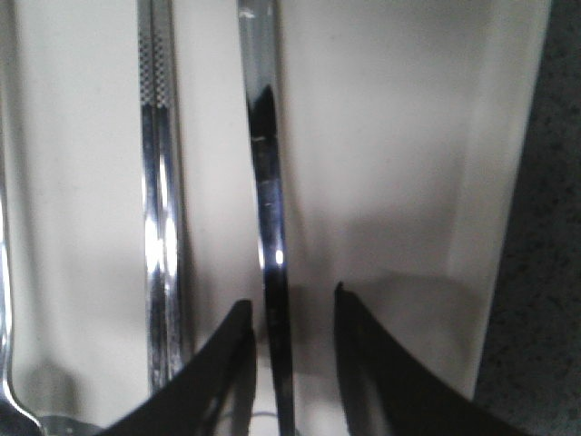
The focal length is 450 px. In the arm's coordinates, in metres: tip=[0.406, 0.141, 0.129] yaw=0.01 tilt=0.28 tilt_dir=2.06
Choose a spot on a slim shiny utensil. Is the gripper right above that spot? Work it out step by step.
Slim shiny utensil: pixel (160, 150)
Spot straight below the gripper: (303, 316)
Offset right in the picture ≈ -0.038 m
Offset up in the picture ≈ 0.048 m
Picture right, in the arm's axes = (cos(yaw), sin(yaw)) = (cos(0.01), sin(0.01)) = (1.000, 0.010)
Picture up, in the arm's axes = (-sin(yaw), cos(yaw)) = (-0.010, 1.000)
Move = offset right × picture right + offset up × picture up = -0.038 × (1.000, 0.010) + 0.048 × (-0.010, 1.000) = (-0.038, 0.048) m
Goal = tip + move = (0.406, 0.141) + (-0.038, 0.048) = (0.368, 0.189) m
Length of the move = √((-0.038)² + 0.048²) = 0.061 m
Lined up (within 0.02 m)? 0.061 ≥ 0.02, so no
